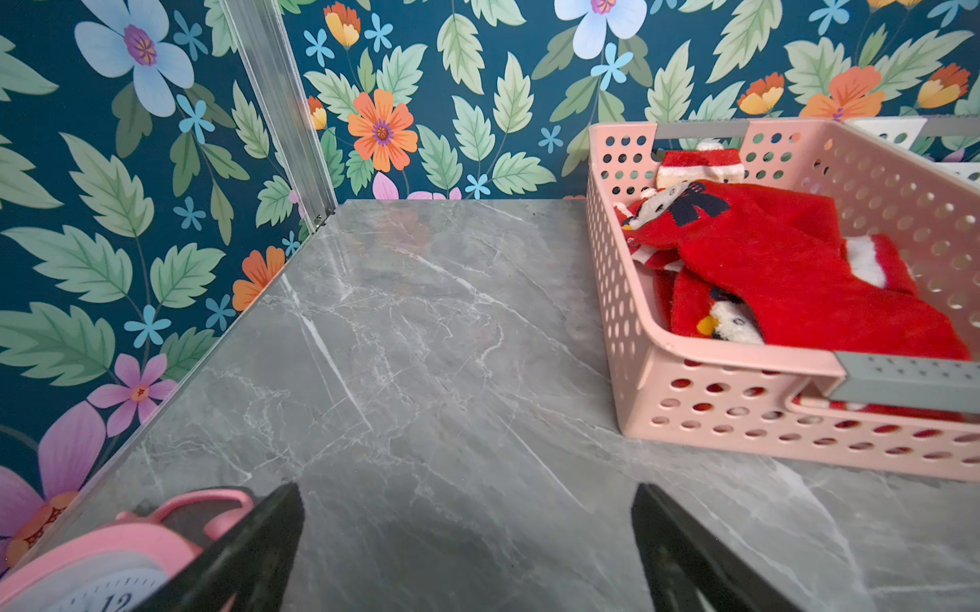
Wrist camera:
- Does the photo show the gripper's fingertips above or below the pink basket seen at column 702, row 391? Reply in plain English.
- In the photo, the gripper's fingertips are below the pink basket seen at column 702, row 391.
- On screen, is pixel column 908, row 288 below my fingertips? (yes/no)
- No.
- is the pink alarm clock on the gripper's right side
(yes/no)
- no
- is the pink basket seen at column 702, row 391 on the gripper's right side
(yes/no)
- yes
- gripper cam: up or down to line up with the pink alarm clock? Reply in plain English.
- The answer is down.
